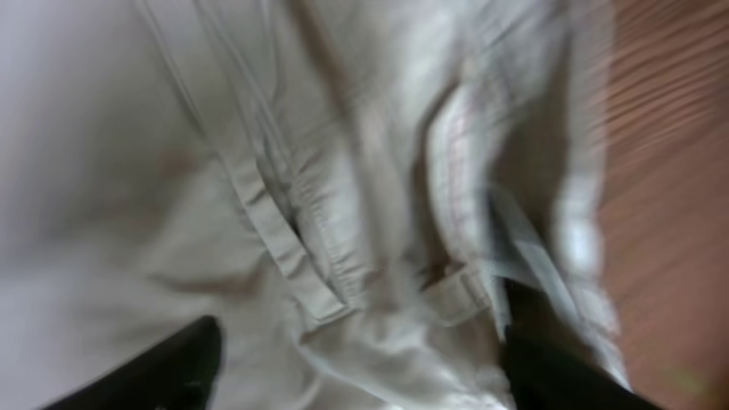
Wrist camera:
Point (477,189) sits 198 mm from the camera.
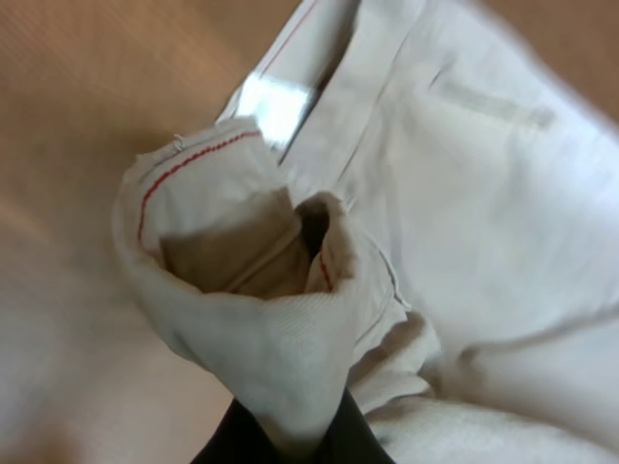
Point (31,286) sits 250 mm from the camera.
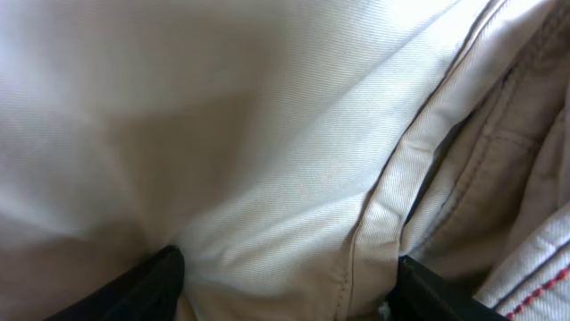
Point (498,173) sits 94 mm from the camera.
